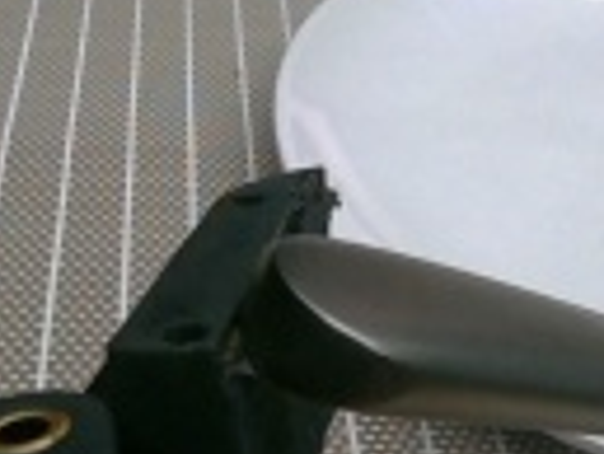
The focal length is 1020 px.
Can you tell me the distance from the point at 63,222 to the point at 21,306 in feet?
0.10

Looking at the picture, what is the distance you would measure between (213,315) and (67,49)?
0.25 meters

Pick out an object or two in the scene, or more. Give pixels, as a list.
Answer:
- knife [522, 362]

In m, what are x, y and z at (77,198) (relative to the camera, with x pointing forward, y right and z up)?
(0.256, -0.052, 0.007)

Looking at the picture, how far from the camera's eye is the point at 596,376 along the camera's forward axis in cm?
9.1

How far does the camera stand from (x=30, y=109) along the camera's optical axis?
280 mm

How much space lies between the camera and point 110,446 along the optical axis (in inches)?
2.84

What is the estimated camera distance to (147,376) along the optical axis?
78mm

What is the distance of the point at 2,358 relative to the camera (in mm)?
206

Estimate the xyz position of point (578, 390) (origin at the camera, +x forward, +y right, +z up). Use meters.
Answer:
(0.090, 0.025, -0.015)

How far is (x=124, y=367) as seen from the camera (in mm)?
78

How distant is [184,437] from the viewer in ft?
0.26

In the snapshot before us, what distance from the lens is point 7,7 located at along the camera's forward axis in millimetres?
320
